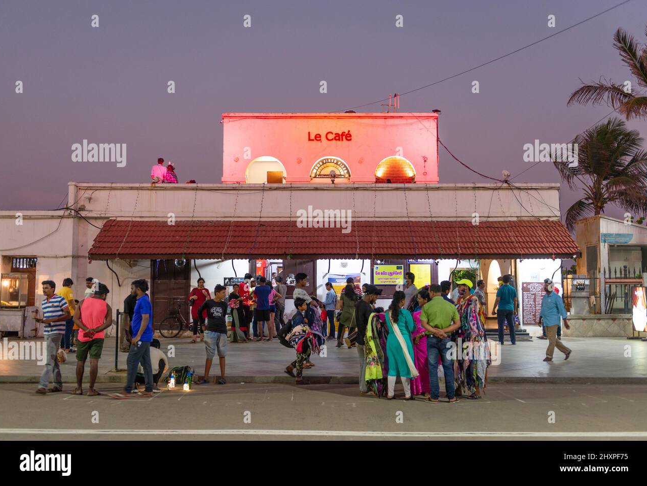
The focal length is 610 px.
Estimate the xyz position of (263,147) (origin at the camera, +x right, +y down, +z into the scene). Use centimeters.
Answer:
(-262, -422, 2669)

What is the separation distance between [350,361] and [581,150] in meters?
22.9

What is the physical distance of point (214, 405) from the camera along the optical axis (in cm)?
931

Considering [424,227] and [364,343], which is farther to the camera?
[424,227]

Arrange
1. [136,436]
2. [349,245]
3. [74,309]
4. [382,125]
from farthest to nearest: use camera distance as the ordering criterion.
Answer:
[382,125] > [349,245] > [74,309] > [136,436]

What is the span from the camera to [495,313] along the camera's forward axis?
21307mm

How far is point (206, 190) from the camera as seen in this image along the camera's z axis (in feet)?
68.0

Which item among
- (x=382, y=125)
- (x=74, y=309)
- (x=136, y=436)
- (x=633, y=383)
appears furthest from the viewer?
(x=382, y=125)

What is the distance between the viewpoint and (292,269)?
20470 mm

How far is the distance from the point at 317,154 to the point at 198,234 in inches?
340

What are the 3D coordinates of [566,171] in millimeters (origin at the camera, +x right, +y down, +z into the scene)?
(12944, -3807, 32239)

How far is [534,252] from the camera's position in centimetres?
1892

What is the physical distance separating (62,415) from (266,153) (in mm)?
19268

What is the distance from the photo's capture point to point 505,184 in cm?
2074

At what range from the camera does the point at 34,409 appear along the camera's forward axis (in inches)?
353

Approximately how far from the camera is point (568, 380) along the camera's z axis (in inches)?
462

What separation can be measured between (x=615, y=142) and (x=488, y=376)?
2382cm

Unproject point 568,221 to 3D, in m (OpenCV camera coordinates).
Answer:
(13.64, -1.19, 33.77)

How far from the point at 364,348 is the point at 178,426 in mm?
3716

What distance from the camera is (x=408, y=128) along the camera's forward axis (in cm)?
2661

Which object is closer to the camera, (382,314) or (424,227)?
(382,314)

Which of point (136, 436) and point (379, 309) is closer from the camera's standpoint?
point (136, 436)

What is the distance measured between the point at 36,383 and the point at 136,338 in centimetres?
320
